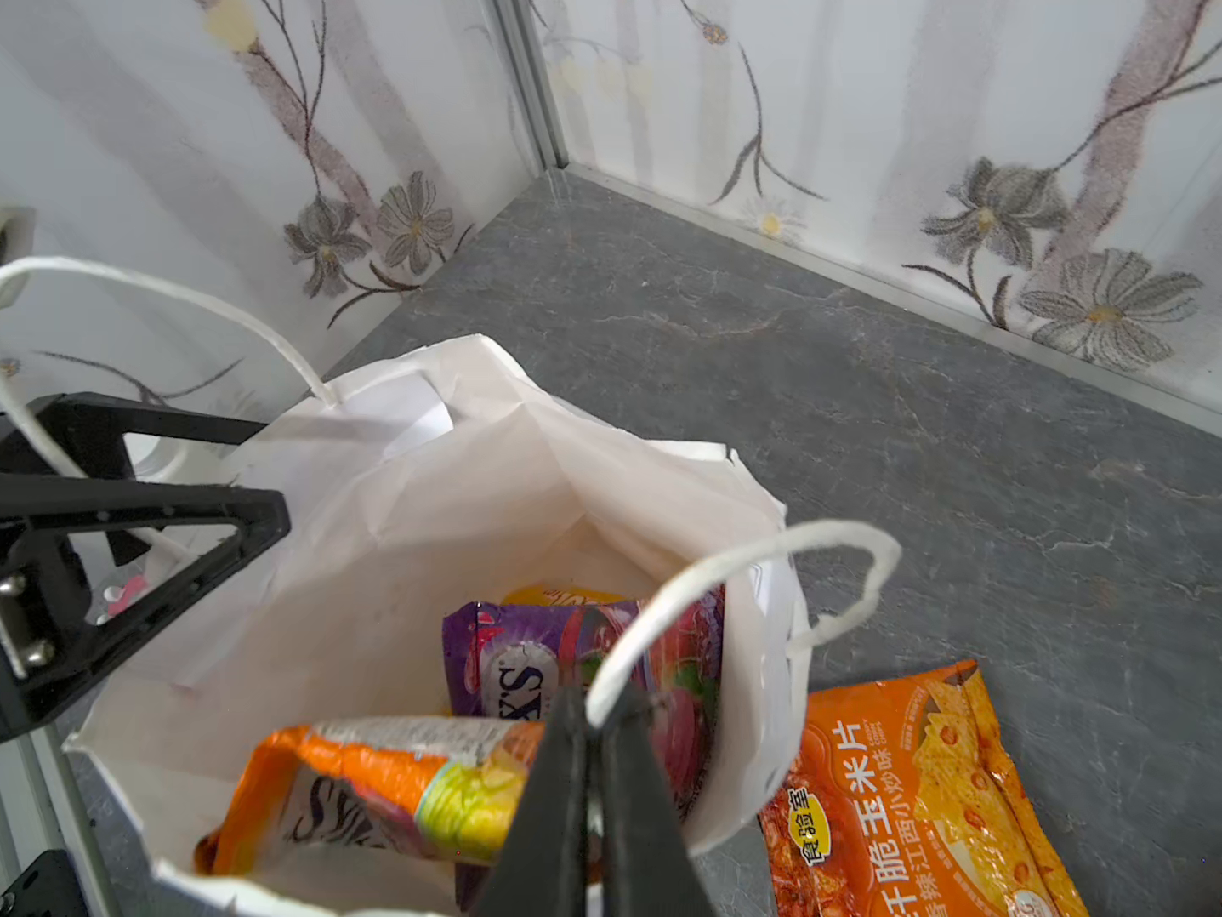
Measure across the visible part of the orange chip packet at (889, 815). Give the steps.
Real size ~ 14.1 cm
Edge pixels: (766, 840), (1022, 789)
Size in the image = sqrt((1022 - 766)**2 + (840 - 789)**2) = 261 px
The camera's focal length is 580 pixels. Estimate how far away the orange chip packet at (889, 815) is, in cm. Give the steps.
Distance = focal length * real size / size in the image = 580 * 14.1 / 261 = 31.3 cm
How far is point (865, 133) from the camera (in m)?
0.487
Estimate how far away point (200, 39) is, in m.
0.461
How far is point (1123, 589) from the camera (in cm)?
37.0
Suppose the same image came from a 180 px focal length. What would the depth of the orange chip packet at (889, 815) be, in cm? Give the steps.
Distance = focal length * real size / size in the image = 180 * 14.1 / 261 = 9.7 cm
